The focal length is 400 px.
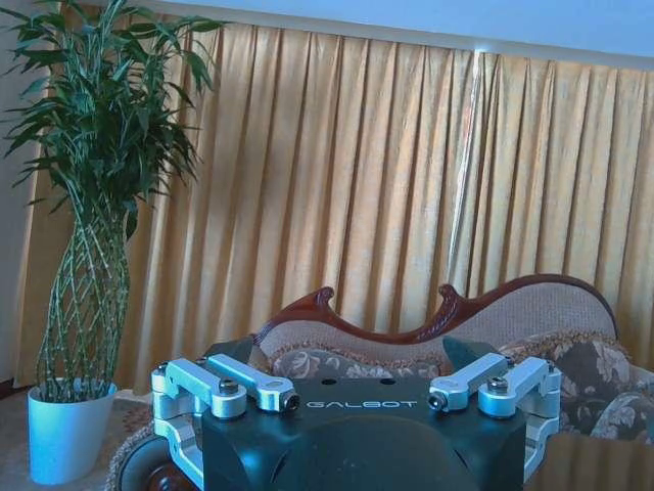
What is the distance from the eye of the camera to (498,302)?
1.864 meters

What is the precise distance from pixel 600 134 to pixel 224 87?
7.507ft

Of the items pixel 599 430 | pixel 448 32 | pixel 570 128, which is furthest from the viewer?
pixel 570 128

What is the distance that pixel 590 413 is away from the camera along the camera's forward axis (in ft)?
4.956

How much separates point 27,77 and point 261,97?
1.271 metres

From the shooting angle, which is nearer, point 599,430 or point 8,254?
point 599,430

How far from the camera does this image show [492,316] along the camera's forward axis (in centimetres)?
183.8

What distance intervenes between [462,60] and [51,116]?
215.0cm

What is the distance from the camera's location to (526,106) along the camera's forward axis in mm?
2426

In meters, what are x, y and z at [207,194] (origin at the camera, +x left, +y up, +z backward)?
(0.721, 0.335, -2.405)

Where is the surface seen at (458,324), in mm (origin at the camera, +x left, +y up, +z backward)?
(-601, -342, -1862)

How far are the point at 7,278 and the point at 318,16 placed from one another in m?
2.259

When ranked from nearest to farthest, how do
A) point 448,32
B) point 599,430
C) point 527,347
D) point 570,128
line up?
point 599,430 → point 527,347 → point 448,32 → point 570,128

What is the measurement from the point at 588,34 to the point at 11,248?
129.59 inches

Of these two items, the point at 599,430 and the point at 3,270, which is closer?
the point at 599,430

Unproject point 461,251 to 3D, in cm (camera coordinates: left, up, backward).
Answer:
(-78.9, -0.1, -239.0)

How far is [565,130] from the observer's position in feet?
7.960

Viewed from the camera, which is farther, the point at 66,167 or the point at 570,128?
the point at 570,128

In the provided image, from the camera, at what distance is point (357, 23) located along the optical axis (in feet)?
7.448

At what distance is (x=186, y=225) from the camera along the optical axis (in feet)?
7.878

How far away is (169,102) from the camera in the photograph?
7.689 ft

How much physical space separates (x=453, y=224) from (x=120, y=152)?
1.779 m

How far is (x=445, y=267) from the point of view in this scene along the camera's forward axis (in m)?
2.387
